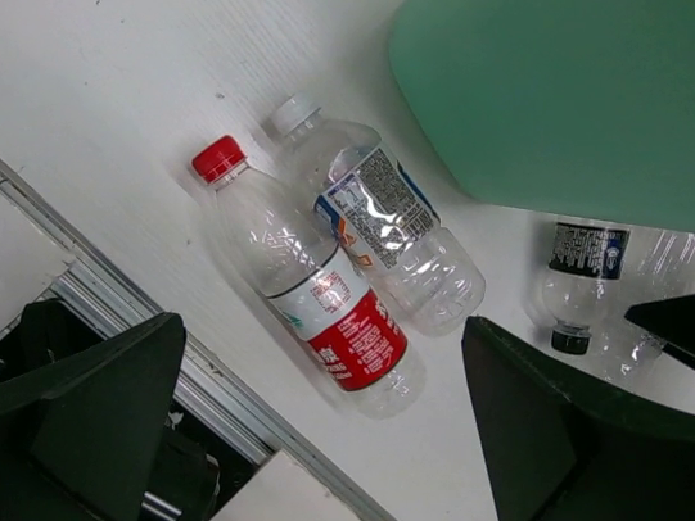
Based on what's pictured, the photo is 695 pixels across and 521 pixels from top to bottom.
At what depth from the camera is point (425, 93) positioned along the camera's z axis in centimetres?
35.0

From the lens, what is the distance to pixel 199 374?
0.372 meters

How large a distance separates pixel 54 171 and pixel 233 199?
12.0cm

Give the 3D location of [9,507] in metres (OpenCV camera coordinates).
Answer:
(-0.051, 0.037, 0.073)

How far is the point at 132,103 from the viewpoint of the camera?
0.334 metres

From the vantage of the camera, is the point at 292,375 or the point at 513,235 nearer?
the point at 292,375

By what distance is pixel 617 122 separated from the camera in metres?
0.218

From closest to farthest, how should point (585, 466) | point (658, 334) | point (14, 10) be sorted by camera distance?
point (585, 466)
point (14, 10)
point (658, 334)

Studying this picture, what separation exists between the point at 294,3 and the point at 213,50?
6.8 cm

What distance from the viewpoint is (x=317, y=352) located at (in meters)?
0.348

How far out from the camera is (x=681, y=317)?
384mm

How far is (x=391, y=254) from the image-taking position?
338 mm

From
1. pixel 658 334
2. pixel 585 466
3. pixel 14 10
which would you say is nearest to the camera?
pixel 585 466

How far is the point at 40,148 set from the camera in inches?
12.62

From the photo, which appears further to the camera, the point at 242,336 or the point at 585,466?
the point at 242,336

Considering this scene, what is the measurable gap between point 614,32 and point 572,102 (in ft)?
0.143

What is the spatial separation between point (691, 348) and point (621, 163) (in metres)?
0.221

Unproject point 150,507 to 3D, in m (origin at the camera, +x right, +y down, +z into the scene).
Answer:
(-0.093, 0.117, 0.232)

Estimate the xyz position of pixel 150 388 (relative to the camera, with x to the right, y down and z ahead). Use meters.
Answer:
(-0.050, 0.032, 0.126)

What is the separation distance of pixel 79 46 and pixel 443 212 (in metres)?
0.286

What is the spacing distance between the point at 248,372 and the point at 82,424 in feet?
0.967

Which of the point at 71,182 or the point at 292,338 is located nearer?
the point at 71,182

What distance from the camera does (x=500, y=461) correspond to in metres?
0.114
